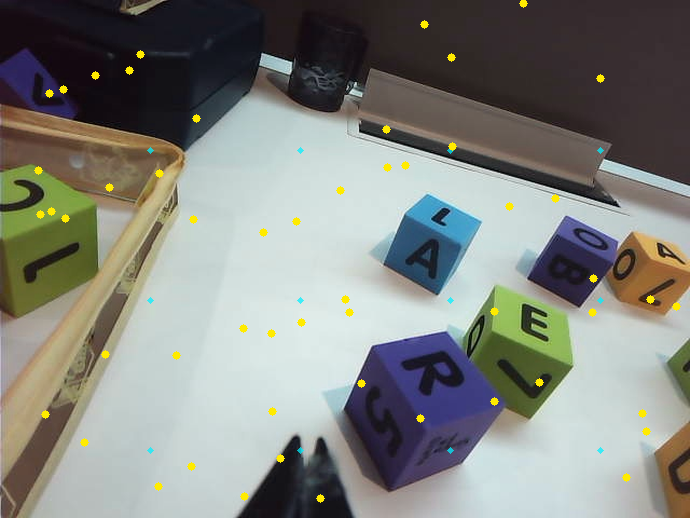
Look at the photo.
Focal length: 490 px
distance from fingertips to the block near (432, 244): 0.29 m.
